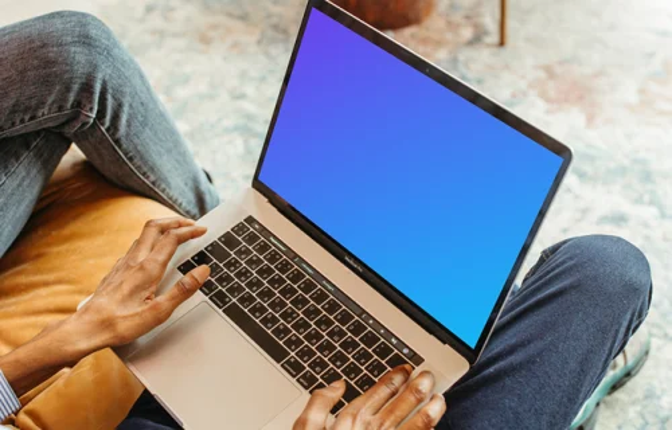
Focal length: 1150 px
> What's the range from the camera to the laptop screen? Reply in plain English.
From the lens, the laptop screen is about 126 centimeters away.
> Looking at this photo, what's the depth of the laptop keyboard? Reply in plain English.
Looking through the camera, the laptop keyboard is about 132 centimeters away.
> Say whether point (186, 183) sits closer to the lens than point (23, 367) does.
No
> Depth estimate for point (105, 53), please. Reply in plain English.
From the viewpoint of this photo, point (105, 53) is 148 centimeters away.
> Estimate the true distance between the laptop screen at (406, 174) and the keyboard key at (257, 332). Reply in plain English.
The distance from the laptop screen at (406, 174) to the keyboard key at (257, 332) is 25 centimeters.
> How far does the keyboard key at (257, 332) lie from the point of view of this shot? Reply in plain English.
From where the picture was taken, the keyboard key at (257, 332) is about 131 centimeters away.
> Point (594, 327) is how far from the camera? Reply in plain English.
As far as I can tell, point (594, 327) is 131 centimeters from the camera.
